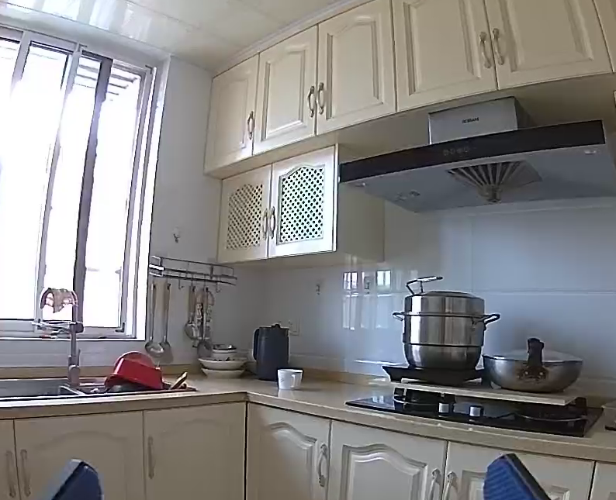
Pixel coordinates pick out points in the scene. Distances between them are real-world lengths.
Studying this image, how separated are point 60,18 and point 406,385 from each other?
1.81 m

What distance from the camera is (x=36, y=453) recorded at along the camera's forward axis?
1.00 meters

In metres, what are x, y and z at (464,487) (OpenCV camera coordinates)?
(0.372, 0.541, 0.977)

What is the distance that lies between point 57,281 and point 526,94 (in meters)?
1.76

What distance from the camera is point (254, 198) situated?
6.535 ft

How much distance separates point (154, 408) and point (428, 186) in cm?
104.0

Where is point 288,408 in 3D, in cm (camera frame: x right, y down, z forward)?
(-5.9, 47.5, 138.8)

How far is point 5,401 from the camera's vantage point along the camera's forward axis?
1.01 metres

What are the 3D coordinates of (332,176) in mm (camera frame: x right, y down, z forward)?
(86, -263, 1694)

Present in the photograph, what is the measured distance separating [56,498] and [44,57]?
2.07m

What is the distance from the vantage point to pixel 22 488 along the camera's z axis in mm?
956

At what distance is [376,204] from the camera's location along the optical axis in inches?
72.26

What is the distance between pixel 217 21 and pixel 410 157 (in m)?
1.01

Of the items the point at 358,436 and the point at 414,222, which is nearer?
the point at 358,436

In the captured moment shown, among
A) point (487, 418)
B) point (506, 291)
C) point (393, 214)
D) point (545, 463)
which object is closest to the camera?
point (545, 463)

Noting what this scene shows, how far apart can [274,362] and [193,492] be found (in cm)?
65.5

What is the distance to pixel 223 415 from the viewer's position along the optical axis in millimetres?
1476

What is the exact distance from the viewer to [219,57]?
2003 mm

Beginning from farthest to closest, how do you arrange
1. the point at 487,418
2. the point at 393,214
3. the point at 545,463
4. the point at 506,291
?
the point at 393,214 > the point at 506,291 > the point at 487,418 > the point at 545,463

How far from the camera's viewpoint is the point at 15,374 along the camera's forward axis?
138.3cm

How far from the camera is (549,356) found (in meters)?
1.15

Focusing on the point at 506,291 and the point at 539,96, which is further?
the point at 506,291

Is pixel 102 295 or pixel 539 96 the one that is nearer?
pixel 539 96
